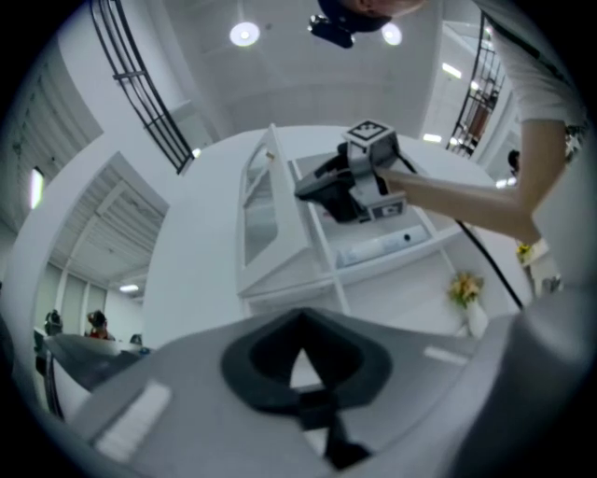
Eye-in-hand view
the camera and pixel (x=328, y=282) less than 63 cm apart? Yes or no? Yes
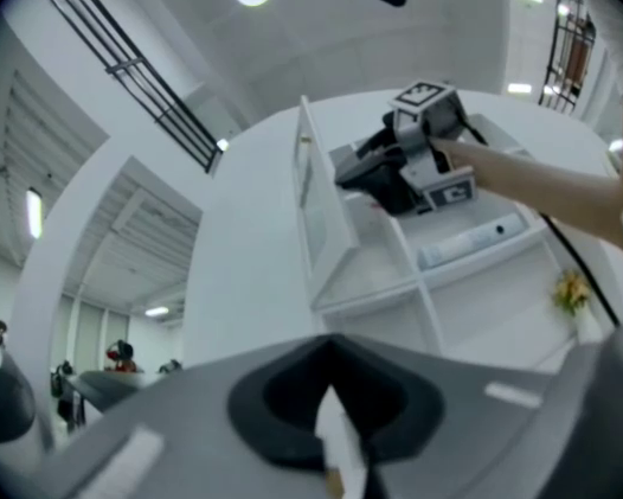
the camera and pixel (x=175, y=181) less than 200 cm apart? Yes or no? Yes
